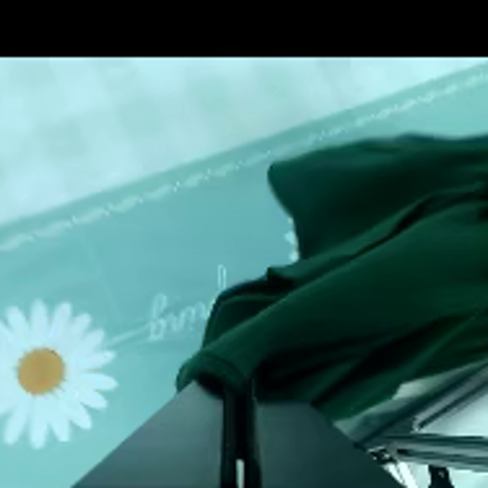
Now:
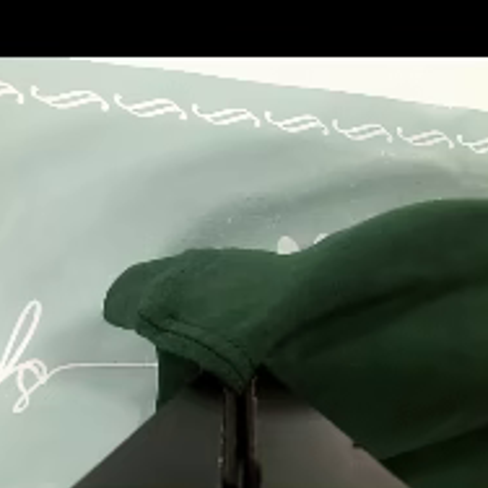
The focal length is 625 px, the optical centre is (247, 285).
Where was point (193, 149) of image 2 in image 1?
out of view
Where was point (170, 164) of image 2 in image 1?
out of view
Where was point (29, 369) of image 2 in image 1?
out of view
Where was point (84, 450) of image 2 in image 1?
out of view
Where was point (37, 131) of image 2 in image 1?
out of view
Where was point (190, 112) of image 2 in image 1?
out of view
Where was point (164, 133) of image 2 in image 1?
out of view
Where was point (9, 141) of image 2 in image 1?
out of view
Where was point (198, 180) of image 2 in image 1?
out of view
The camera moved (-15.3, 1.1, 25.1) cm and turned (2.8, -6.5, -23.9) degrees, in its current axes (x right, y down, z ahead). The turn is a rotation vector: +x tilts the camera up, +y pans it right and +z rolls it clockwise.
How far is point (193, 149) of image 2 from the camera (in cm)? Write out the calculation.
In image 1: out of view, so can't triangulate
Depth ≈ 27.9 cm
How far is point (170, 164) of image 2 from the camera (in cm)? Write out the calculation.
In image 1: out of view, so can't triangulate
Depth ≈ 27.5 cm
